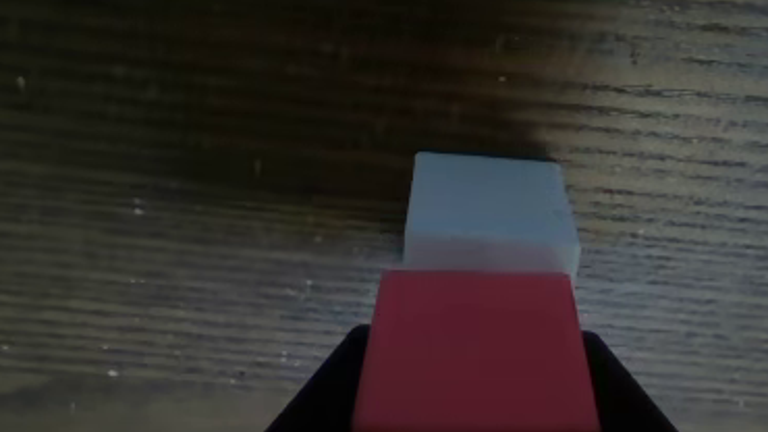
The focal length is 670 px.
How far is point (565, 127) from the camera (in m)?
0.118
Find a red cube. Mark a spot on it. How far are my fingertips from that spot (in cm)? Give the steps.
Where the fingertips would meet: pixel (467, 372), depth ≈ 9.7 cm
Red cube: pixel (476, 420), depth ≈ 6.9 cm
Forward = object depth − fingertip depth = 6.9 − 9.7 = -2.8 cm
Right of the fingertips ≈ 0.1 cm
Down from the fingertips ≈ -0.5 cm
Straight-line distance = √(forward² + right² + down²) = √((-2.8)² + 0.1² + (-0.5)²) = 2.8 cm
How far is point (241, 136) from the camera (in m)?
0.118
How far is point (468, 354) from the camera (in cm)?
7.7
